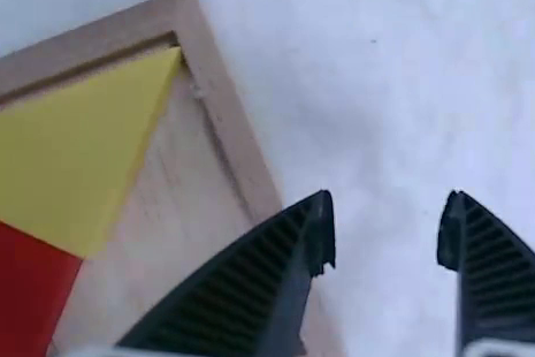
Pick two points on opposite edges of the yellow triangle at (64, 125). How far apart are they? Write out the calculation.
True size ≈ 4.1 cm
Opposite edges: (17, 105), (142, 158)
Size in the image = √((142 − 17)² + (158 − 105)²) = 136 px
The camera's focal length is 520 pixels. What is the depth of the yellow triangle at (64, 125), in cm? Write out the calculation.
Distance = focal length × true size / size in the image = 520 × 4.1 / 136 = 15.7 cm
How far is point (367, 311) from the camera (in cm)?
17.6
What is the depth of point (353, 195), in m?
0.171
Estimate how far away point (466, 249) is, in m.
0.106
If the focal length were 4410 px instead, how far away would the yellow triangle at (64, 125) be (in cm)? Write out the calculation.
Distance = focal length × true size / size in the image = 4410 × 4.1 / 136 = 132.9 cm
